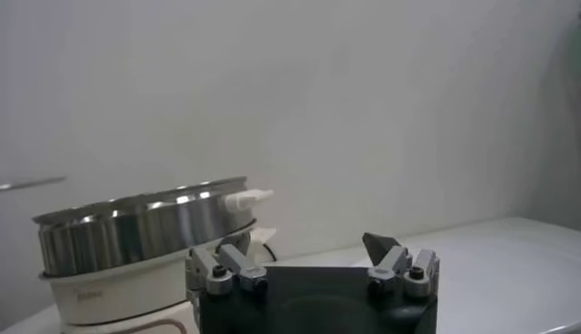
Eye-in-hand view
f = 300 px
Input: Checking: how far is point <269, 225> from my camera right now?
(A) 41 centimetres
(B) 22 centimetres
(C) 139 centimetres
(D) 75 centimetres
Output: (D) 75 centimetres
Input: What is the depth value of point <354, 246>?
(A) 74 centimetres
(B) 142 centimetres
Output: (A) 74 centimetres
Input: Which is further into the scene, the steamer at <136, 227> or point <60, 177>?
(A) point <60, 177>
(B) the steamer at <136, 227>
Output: (A) point <60, 177>
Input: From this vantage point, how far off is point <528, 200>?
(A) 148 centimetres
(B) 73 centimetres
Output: (B) 73 centimetres
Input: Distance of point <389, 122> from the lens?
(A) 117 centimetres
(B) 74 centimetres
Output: (B) 74 centimetres
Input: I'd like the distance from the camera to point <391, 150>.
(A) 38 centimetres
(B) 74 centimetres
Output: (B) 74 centimetres
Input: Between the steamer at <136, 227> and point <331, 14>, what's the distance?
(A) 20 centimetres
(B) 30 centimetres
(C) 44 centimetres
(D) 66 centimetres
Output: (D) 66 centimetres
